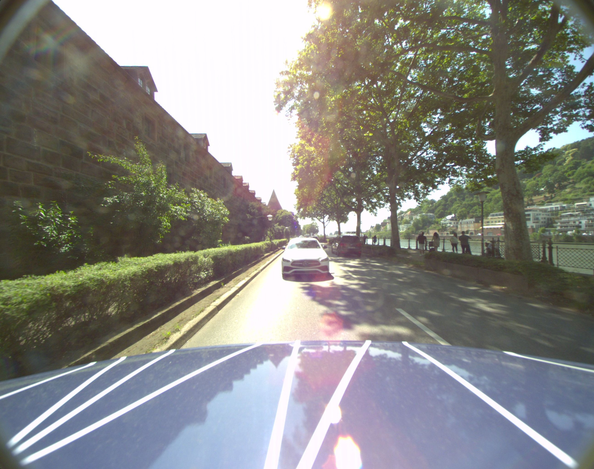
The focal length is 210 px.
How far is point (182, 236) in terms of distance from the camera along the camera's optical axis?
12257 millimetres

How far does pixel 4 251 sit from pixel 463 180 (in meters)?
28.0

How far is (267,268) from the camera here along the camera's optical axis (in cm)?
1074

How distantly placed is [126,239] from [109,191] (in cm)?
218

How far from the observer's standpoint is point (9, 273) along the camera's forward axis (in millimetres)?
5738

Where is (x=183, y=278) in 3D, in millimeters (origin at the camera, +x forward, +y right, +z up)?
(4528, -2496, -897)

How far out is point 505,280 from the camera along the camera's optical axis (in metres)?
6.05

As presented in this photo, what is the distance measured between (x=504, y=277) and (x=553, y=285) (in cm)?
118

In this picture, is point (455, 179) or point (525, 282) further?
point (455, 179)

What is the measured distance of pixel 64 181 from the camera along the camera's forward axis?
630 centimetres

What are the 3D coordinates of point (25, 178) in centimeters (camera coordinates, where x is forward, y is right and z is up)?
(607, -794, 169)

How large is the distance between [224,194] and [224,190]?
56 centimetres

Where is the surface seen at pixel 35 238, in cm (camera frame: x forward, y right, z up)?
(523, -659, -5)

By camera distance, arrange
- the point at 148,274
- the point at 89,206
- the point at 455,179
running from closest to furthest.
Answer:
the point at 148,274 → the point at 89,206 → the point at 455,179

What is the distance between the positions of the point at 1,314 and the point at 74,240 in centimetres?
552

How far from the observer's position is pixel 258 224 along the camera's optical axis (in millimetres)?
29703

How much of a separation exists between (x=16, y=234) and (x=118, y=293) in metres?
4.82

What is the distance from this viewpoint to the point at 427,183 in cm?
2441

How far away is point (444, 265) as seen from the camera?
28.6 feet

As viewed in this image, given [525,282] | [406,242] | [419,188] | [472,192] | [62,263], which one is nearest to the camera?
[525,282]

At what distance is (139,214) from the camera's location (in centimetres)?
814

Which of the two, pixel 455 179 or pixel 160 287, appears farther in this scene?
pixel 455 179

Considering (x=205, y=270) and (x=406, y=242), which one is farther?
(x=406, y=242)
